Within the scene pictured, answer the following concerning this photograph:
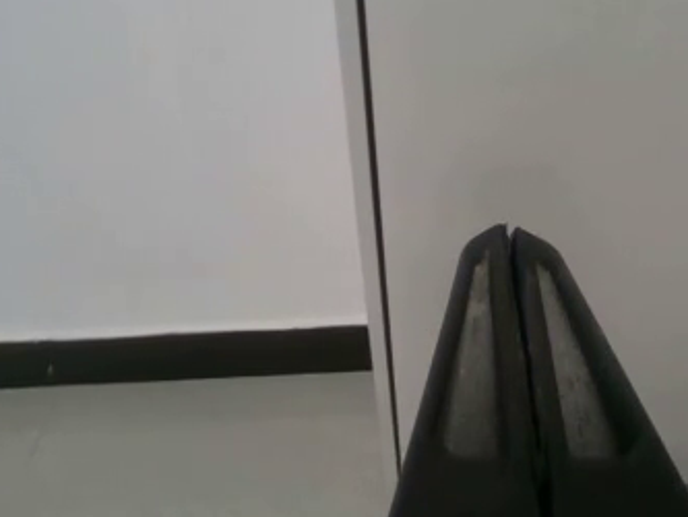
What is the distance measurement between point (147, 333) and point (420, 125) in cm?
62.9

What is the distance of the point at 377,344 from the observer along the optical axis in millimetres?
436

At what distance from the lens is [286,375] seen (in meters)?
0.904

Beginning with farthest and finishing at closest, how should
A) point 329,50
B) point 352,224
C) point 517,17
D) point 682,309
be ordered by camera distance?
point 352,224 > point 329,50 > point 682,309 > point 517,17

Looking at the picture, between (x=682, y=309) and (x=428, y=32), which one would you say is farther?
(x=682, y=309)

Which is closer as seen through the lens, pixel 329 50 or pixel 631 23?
pixel 631 23

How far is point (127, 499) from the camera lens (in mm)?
805

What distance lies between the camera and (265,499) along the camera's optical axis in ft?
2.558

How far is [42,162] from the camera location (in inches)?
29.62

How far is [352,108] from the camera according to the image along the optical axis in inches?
13.18

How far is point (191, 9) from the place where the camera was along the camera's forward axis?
64.2 centimetres

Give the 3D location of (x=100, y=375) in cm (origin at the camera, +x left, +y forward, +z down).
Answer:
(30.3, 91.9, 14.9)

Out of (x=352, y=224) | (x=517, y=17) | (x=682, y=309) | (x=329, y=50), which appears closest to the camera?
(x=517, y=17)

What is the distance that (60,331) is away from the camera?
89.4cm

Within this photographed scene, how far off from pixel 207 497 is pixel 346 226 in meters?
0.343

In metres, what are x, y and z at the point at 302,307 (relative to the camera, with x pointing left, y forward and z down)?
(0.047, 0.851, 0.060)

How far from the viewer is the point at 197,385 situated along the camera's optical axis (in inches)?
35.87

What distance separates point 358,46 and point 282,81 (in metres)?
0.371

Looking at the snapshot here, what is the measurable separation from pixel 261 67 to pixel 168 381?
0.445 meters

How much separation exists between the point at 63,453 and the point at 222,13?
0.550m

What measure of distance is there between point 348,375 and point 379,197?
55.6 cm

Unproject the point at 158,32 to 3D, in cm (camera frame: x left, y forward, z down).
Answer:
(16.4, 65.8, -20.4)

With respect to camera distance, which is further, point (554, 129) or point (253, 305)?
point (253, 305)
